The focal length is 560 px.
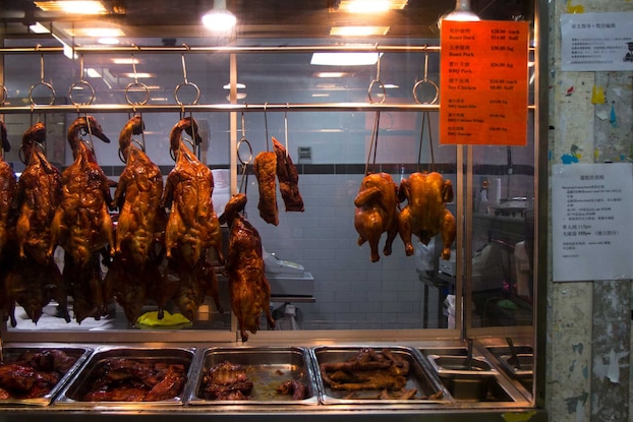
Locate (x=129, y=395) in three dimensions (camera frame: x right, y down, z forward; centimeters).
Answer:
(-88, 86, 259)

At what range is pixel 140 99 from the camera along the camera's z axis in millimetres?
3255

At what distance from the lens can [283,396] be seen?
2.64 metres

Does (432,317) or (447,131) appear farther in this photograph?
(432,317)

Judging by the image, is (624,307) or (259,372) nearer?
(624,307)

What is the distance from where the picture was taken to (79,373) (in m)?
2.71

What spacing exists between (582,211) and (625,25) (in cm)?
80

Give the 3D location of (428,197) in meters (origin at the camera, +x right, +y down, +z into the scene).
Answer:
(0.53, -0.06, 2.70)

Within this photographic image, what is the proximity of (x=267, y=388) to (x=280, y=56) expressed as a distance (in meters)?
1.89

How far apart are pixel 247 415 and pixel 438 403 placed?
80 centimetres

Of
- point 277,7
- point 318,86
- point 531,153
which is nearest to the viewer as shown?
point 531,153

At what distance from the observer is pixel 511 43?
7.84 feet

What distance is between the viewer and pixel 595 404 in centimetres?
245

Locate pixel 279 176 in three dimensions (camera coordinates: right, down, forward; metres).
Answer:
(-0.18, -0.17, 2.68)

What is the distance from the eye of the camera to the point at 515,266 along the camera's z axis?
8.48 ft

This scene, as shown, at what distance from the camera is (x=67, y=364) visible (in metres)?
2.83

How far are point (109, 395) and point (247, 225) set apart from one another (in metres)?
1.03

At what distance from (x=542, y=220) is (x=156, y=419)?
1761mm

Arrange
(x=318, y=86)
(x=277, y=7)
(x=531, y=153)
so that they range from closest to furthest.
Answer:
1. (x=531, y=153)
2. (x=277, y=7)
3. (x=318, y=86)

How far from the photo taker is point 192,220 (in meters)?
2.51

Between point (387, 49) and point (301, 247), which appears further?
point (301, 247)

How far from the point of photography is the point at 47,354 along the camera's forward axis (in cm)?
282

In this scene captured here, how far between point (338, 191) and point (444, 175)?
2.00 feet
